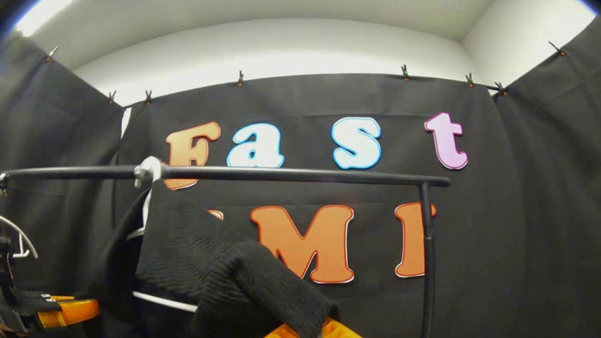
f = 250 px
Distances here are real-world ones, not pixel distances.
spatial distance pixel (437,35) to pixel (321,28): 58.9 in
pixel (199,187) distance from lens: 39.4 in
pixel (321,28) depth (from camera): 84.7 in
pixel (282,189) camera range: 37.7 in
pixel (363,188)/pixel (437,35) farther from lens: Pixel (437,35)
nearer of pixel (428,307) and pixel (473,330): Pixel (428,307)
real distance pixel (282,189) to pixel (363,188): 12.4 in
